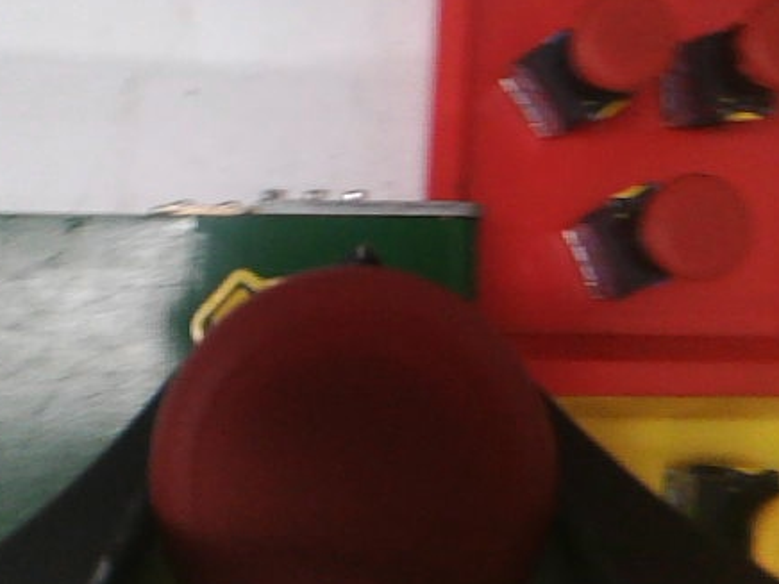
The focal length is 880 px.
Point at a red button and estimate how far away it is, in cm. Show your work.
Position in the image: (695, 220)
Opposite edges: (658, 265), (734, 189)
Size in the image = sqrt((734 - 658)^2 + (265 - 189)^2) = 107 px
Actual size: about 3.8 cm
Distance from the camera = focal length * actual size / size in the image = 880 * 3.8 / 107 = 31.3 cm
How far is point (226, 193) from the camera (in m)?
0.35
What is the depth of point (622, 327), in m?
0.37
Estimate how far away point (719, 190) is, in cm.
30.5
